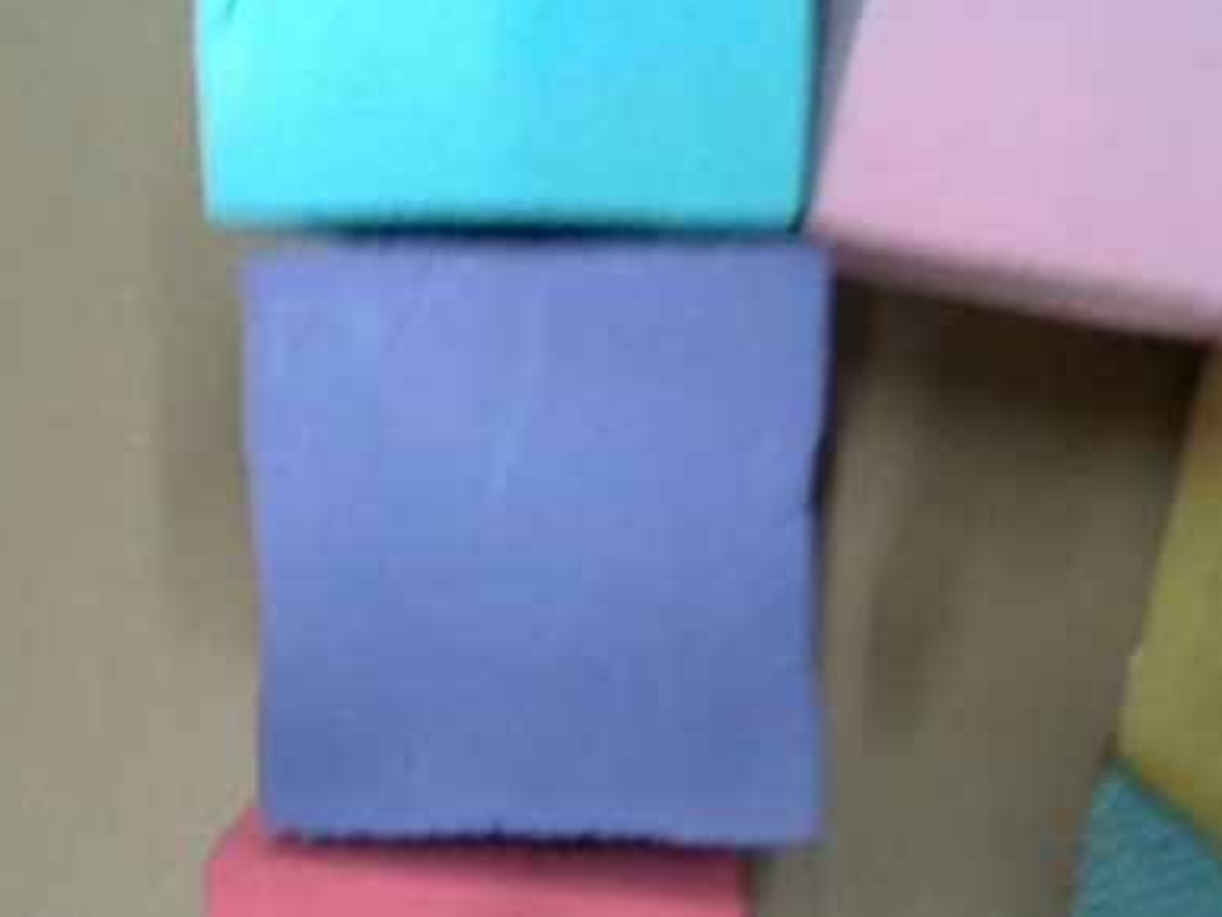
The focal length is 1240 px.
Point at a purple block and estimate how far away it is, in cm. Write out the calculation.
Pixel: (536, 450)
Opposite edges: (531, 834), (536, 242)
Size in the image = sqrt((536 - 531)^2 + (834 - 242)^2) = 592 px
Physical size ≈ 6.1 cm
Distance from the camera = focal length * physical size / size in the image = 1240 * 6.1 / 592 = 12.8 cm
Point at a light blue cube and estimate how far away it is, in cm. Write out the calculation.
Pixel: (485, 4)
Opposite edges: (195, 9), (813, 9)
Size in the image = 813 - 195 = 618 px
Physical size ≈ 5.8 cm
Distance from the camera = focal length * physical size / size in the image = 1240 * 5.8 / 618 = 11.6 cm
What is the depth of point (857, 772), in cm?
18.7
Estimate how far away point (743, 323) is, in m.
0.12
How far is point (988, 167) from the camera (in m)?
0.11
